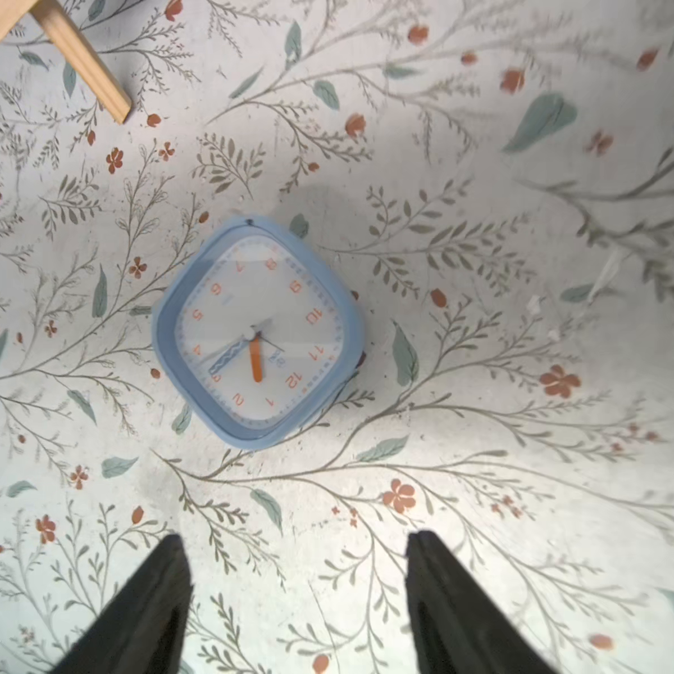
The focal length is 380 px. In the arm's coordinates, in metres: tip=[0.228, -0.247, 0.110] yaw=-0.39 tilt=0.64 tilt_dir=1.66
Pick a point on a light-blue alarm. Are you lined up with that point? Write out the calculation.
Light-blue alarm: at (258, 333)
Going straight down, the gripper lands at: (359, 460)
Gap right in the image ≈ -0.053 m
Gap up in the image ≈ 0.063 m
Image right, in the arm's axes = (cos(yaw), sin(yaw)) = (cos(-0.39), sin(-0.39)) = (0.925, -0.380)
Image up, in the arm's axes = (-sin(yaw), cos(yaw)) = (0.380, 0.925)
Move = gap right × image right + gap up × image up = -0.053 × (0.925, -0.380) + 0.063 × (0.380, 0.925) = (-0.025, 0.078) m
Goal = tip + move = (0.228, -0.247) + (-0.025, 0.078) = (0.203, -0.169) m
Length of the move = √((-0.025)² + 0.078²) = 0.082 m
Lined up (within 0.02 m)? 0.082 ≥ 0.02, so no
